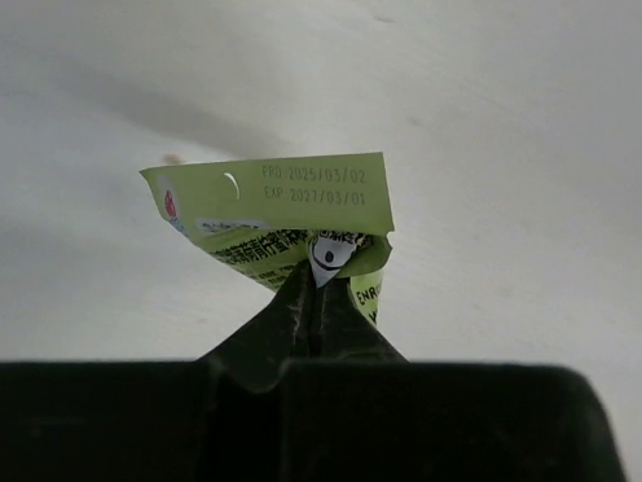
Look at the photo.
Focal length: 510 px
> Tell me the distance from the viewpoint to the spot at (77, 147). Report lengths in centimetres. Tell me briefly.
Seen from the camera, the spot at (77, 147) lies at a depth of 19.3cm.
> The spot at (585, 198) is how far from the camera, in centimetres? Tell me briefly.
The spot at (585, 198) lies at roughly 28.7cm from the camera.
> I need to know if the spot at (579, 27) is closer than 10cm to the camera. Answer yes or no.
no
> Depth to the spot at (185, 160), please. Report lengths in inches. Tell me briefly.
The camera is separated from the spot at (185, 160) by 8.2in.
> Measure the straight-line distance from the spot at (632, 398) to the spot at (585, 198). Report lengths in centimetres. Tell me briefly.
distance from the spot at (632, 398) to the spot at (585, 198) is roughly 21.8cm
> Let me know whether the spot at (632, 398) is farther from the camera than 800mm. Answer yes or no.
no
